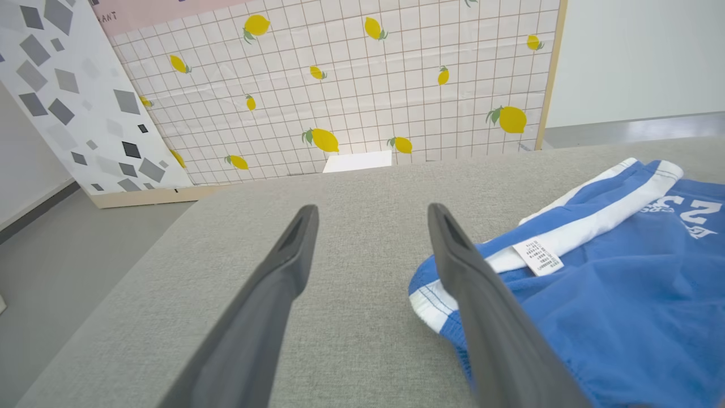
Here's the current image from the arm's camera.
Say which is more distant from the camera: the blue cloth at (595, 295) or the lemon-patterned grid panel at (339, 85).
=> The lemon-patterned grid panel, I'd say.
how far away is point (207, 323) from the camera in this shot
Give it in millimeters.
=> Depth: 245 millimeters.
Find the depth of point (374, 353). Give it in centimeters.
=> Roughly 19.8 centimeters.
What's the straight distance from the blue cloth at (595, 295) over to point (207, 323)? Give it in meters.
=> My estimate is 0.295 meters.
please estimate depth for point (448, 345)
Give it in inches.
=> It's roughly 7.6 inches from the lens.
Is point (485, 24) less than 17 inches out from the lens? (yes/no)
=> no
